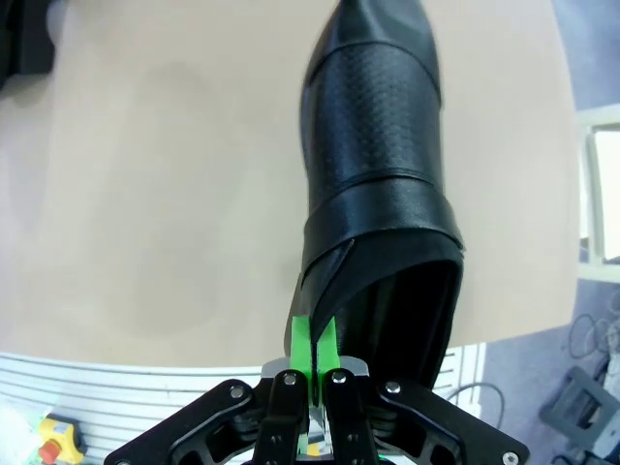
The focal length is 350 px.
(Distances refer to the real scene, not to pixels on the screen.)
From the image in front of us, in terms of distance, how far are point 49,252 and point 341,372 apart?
0.397 m

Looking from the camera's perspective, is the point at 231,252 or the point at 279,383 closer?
the point at 279,383

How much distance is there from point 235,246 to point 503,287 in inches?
12.36

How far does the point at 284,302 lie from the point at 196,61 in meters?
0.274

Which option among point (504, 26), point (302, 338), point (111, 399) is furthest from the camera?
point (111, 399)

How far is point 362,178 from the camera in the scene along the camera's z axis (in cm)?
13.1

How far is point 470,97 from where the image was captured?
13.75 inches

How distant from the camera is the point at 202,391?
0.512m

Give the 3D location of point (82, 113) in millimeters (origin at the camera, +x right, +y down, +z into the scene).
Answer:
(-258, -144, 325)

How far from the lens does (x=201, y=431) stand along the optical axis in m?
0.084

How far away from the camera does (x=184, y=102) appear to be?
333 mm

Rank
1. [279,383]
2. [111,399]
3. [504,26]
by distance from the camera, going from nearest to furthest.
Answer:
[279,383], [504,26], [111,399]

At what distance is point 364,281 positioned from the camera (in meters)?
0.121

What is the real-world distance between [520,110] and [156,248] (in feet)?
1.475

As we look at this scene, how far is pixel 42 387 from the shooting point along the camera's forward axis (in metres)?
0.497

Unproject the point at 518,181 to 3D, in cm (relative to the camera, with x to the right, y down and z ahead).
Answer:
(24.9, -7.0, 36.5)

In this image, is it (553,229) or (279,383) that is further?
(553,229)

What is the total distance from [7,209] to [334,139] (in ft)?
1.440

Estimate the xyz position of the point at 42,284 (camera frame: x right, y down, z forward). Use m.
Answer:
(-0.328, 0.054, 0.343)

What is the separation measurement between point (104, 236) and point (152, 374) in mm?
275

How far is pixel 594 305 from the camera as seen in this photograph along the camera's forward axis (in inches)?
53.98

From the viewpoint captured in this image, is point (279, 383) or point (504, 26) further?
point (504, 26)

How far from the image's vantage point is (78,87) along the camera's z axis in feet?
1.051
